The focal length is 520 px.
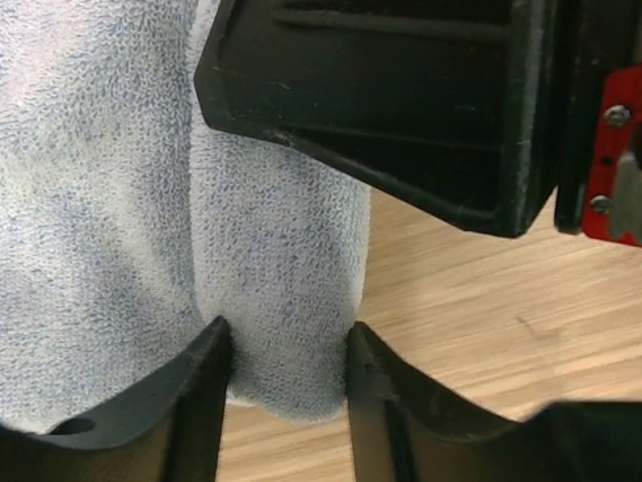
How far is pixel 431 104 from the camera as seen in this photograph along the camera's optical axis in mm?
76

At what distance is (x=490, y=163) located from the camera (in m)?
0.071

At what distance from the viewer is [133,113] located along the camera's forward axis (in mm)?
130

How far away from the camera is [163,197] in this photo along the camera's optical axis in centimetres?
13.4

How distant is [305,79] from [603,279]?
0.109m

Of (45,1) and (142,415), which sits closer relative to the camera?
(142,415)

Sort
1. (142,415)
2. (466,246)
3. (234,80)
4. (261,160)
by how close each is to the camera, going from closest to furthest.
(142,415) < (234,80) < (261,160) < (466,246)

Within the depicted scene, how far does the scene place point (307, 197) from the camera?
125 mm

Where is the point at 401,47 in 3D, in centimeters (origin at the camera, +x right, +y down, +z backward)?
(1.1, -2.7, -7.5)

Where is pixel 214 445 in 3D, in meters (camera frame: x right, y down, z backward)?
(-0.024, 0.047, -0.114)

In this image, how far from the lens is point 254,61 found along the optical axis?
9.8cm

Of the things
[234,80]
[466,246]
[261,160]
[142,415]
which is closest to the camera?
[142,415]

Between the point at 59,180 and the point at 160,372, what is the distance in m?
0.065

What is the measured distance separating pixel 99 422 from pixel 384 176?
0.183 ft

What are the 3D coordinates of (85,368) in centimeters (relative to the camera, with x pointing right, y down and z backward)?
(-6.5, 3.5, -13.9)

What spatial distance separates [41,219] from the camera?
0.442 feet

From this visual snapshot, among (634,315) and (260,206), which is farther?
(634,315)

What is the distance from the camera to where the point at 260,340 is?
0.134 meters

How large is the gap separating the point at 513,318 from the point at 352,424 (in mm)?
61

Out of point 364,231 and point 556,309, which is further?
point 556,309

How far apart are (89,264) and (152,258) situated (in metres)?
0.017

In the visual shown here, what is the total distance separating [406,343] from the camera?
156 millimetres

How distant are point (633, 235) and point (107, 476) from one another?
5.6cm
